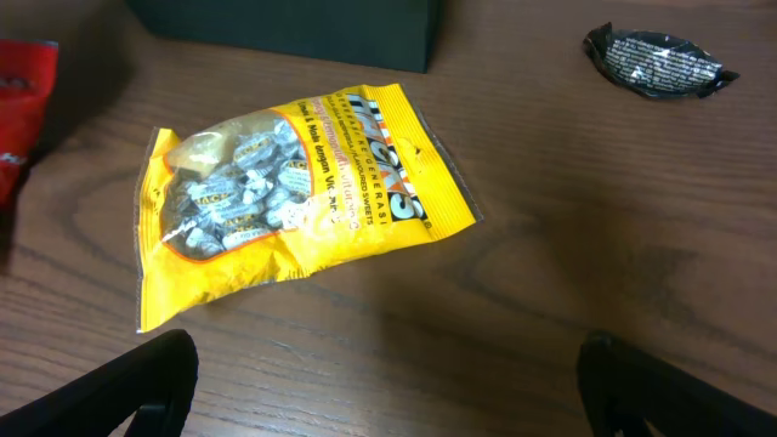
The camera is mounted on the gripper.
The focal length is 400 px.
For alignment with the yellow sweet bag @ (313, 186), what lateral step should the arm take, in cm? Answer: Close to 3.4 cm to the left.
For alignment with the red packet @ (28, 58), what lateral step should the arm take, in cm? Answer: Close to 21.5 cm to the left.
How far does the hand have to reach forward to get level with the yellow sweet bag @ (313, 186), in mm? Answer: Roughly 105 mm.
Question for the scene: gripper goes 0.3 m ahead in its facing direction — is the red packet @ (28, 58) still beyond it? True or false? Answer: False.
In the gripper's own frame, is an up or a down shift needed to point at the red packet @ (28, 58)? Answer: Move the gripper up.
